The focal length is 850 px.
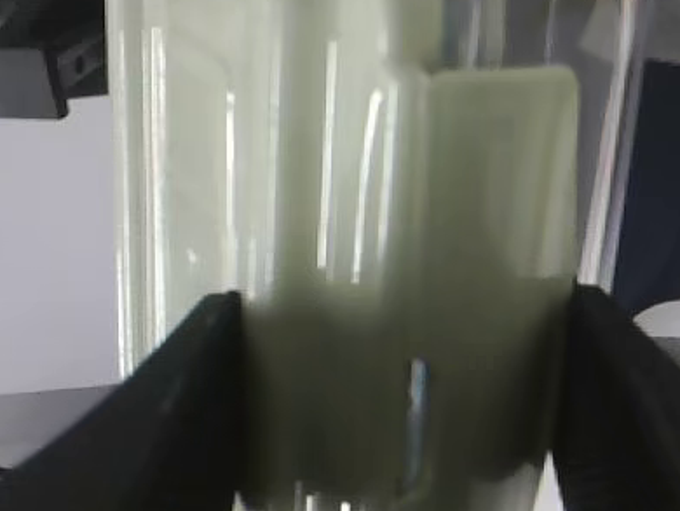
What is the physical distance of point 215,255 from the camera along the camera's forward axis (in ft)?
0.418

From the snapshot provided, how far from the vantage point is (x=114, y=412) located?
0.090 m

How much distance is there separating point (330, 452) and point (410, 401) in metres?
0.013

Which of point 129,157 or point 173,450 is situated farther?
point 129,157

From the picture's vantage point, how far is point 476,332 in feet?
0.316

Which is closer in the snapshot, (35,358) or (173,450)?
(173,450)

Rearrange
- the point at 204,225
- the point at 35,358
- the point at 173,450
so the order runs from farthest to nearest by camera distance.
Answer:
the point at 35,358 > the point at 204,225 > the point at 173,450

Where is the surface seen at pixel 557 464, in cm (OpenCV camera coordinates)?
(3.0, 2.8, 11.8)

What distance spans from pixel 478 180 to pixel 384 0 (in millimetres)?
21

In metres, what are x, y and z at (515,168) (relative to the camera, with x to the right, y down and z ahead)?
(0.019, -0.009, 0.091)

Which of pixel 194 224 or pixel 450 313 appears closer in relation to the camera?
pixel 450 313

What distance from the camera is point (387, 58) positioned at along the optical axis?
8.5cm

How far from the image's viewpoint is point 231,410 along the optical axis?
11.1cm

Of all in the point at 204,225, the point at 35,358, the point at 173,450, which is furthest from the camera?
the point at 35,358

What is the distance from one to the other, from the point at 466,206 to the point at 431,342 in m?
0.016

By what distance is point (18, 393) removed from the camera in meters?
1.004

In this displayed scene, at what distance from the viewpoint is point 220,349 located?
0.105 meters

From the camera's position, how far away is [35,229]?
891 mm

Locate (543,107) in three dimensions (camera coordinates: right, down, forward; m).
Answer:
(0.022, -0.016, 0.089)

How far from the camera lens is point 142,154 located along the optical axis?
14.4 centimetres

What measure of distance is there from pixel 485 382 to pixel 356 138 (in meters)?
0.032
